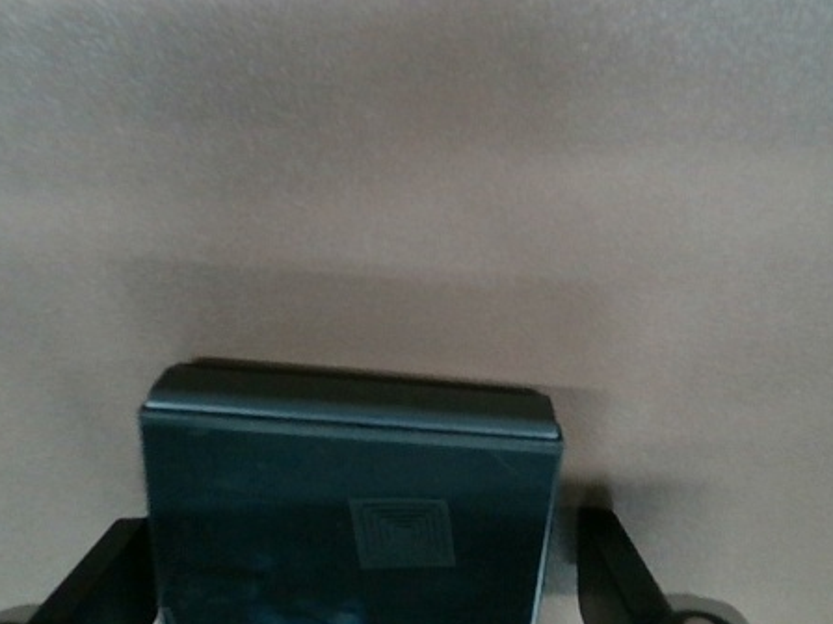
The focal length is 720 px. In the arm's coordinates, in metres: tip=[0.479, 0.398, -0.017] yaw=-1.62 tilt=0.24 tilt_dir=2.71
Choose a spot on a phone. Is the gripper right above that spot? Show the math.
Phone: at (352, 554)
Spot straight below the gripper: (368, 528)
Gap right in the image: about 0.003 m
Gap up in the image: about 0.020 m (measured in the arm's xy plane; from this camera angle, the point appears below the landing spot)
Image right, in the arm's axes = (cos(yaw), sin(yaw)) = (cos(-1.62), sin(-1.62)) = (-0.049, -0.999)
Image up, in the arm's axes = (-sin(yaw), cos(yaw)) = (0.999, -0.049)
Move = gap right * image right + gap up * image up = 0.003 * (-0.049, -0.999) + 0.020 * (0.999, -0.049) = (0.020, -0.004) m
New position = tip + move = (0.479, 0.398) + (0.020, -0.004) = (0.499, 0.394) m
Length of the move = sqrt(0.020^2 + (-0.004)^2) = 0.02040 m
Lined up (within 0.02 m)? 0.02040 >= 0.02, so no
